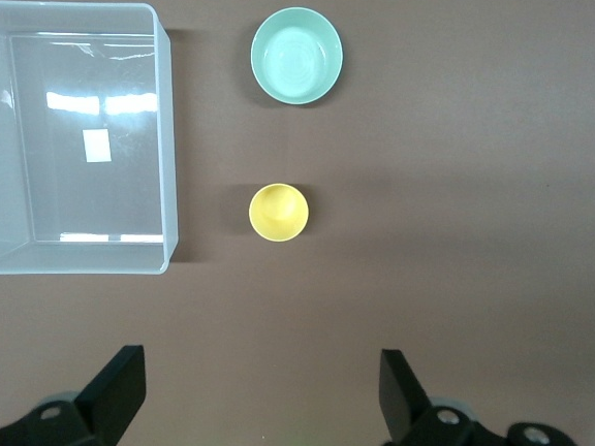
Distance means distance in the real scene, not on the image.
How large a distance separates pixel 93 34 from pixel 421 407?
2.003ft

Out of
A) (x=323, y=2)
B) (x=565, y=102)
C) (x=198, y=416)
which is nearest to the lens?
(x=323, y=2)

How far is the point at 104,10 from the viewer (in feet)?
1.479

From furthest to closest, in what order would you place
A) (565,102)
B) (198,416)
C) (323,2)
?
1. (198,416)
2. (565,102)
3. (323,2)

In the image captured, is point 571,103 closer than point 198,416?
Yes

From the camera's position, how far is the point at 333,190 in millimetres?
603

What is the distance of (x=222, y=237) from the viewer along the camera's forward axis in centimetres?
60.6

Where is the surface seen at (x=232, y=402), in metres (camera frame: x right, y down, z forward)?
(-0.108, 0.299, 0.665)

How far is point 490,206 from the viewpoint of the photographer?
0.624 m

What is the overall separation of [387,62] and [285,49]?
0.482 ft

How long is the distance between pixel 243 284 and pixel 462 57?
1.529 feet

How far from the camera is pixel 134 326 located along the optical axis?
62.6 cm

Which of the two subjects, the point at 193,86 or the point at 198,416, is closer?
the point at 193,86

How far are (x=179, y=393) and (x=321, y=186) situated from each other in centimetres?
41.3

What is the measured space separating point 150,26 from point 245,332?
1.522 ft

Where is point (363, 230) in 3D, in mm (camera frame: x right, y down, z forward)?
(100, 12, 618)

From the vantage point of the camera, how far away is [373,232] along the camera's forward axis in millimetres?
620

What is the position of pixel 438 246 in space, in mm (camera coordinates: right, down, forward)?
(221, 37, 632)

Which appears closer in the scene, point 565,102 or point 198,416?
point 565,102

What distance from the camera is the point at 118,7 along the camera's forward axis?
1.454ft

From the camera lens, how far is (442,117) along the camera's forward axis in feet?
1.939

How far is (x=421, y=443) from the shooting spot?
0.307 feet

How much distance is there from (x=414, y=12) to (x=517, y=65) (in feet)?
0.557
